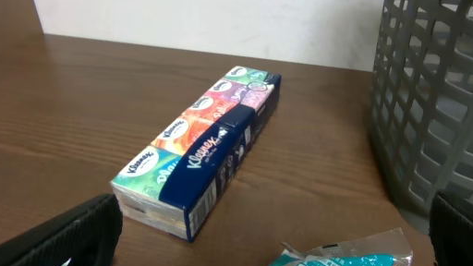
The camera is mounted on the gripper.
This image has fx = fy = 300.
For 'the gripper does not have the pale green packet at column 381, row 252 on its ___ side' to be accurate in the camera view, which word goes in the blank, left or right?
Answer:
left
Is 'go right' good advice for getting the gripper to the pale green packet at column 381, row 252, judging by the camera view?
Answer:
yes
